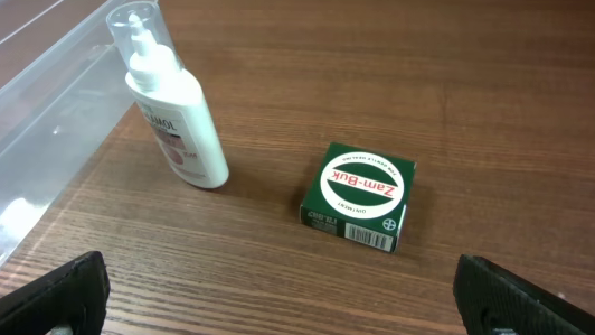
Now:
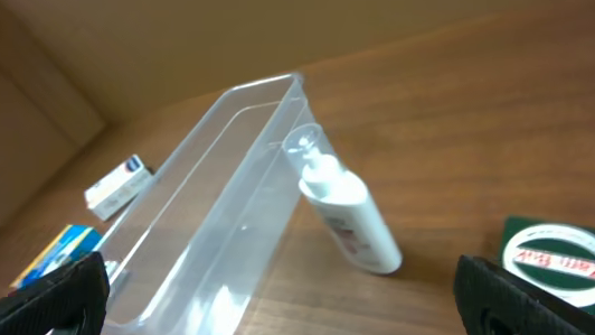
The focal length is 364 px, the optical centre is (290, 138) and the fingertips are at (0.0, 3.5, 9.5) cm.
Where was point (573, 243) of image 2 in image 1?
[377, 168]
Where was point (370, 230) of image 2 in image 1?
[200, 138]
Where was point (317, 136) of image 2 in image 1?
[151, 14]
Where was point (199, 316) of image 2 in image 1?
out of view
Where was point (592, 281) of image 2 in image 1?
[384, 198]
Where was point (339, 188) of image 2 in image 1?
[171, 85]
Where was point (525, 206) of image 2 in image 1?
[347, 137]
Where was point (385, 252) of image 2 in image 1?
[212, 165]
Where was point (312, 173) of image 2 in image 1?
[140, 60]
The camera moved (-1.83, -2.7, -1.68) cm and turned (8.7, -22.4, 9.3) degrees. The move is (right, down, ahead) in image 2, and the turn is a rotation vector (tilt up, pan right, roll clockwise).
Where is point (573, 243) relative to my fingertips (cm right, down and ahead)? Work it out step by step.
Match in image 1: (377, 168)
Lens distortion: small
Corrected for the turn = (377, 168) rotated by (-8.7, 22.4, -9.3) degrees = (567, 206)
Disparity in y = 206 - 243 = -37 px
Pixels from centre = 206 - 138 = 68 px
Depth = (focal length * move down - pixels from centre * move ahead) / disparity = (364 * (-2.7) - 68 * (-1.68)) / (-37) = (-982.8 - (-114.24)) / (-37) = -868.56 / (-37) = 23.5 cm
Right of the camera: about 18.5 cm
Down from the camera: about 6.9 cm
Offset = (right, down, depth) - fingertips = (18.5, 6.9, 23.5) - (0.0, 3.5, 9.5) = (18.5, 3.4, 14.0) cm
Between the fingers? no
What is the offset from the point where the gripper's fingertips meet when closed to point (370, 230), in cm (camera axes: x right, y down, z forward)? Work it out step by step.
Match in image 1: (200, 138)
Lens distortion: small
Corrected for the turn = (200, 138) rotated by (-8.7, 22.4, -9.3) degrees = (350, 197)
Disparity in y = 197 - 230 = -33 px
Pixels from centre = 197 - 138 = 59 px
Depth = (focal length * move down - pixels from centre * move ahead) / disparity = (364 * (-2.7) - 59 * (-1.68)) / (-33) = (-982.8 - (-99.12)) / (-33) = -883.68 / (-33) = 26.8 cm
Right of the camera = (x - centre x) * depth / focal length = (370 - 290) * 26.8 / 364 = 5.9 cm
Down from the camera = (y - centre y) * depth / focal length = (230 - 138) * 26.8 / 364 = 6.8 cm
Offset = (right, down, depth) - fingertips = (5.9, 6.8, 26.8) - (0.0, 3.5, 9.5) = (5.9, 3.3, 17.3) cm
Between the fingers? no
